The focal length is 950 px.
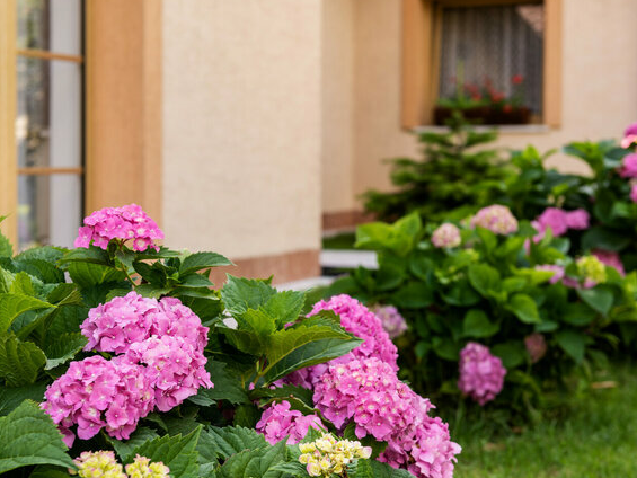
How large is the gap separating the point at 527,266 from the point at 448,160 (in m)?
4.18

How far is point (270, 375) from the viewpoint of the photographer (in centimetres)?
122

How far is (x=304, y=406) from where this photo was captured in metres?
1.16

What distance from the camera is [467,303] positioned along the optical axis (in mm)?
3102

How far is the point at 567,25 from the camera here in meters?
8.79

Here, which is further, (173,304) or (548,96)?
(548,96)

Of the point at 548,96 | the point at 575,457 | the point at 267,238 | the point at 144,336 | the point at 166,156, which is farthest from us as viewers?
the point at 548,96

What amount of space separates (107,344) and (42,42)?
9.48ft

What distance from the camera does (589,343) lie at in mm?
3216

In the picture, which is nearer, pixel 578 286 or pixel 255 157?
pixel 578 286

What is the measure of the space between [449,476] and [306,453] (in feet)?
1.21

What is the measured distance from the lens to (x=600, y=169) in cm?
433

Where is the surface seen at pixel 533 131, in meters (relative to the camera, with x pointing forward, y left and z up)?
(8.87, -1.98, 0.99)

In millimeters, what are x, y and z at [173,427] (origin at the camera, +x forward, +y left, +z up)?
(1054, 162, -210)

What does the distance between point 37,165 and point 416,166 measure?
447 cm

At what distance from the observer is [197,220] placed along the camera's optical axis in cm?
400

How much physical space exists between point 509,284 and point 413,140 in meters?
6.16

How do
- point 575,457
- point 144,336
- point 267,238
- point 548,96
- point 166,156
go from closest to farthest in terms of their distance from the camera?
point 144,336 < point 575,457 < point 166,156 < point 267,238 < point 548,96

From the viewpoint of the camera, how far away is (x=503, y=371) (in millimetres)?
3095

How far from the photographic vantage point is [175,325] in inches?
42.4

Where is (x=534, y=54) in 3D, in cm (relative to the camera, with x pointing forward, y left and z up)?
(936, -210, 179)

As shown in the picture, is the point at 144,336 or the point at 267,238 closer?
the point at 144,336

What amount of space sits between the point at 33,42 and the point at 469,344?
200cm
